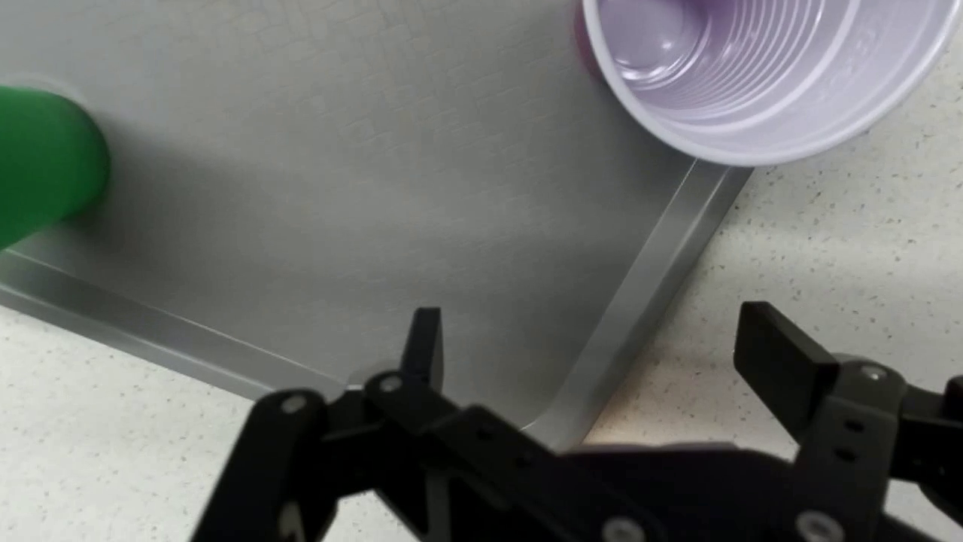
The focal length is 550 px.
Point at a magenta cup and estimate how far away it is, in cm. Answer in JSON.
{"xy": [751, 75], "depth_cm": 19.6}
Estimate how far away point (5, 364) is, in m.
0.296
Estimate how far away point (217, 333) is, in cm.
28.8
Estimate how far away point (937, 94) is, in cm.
25.5
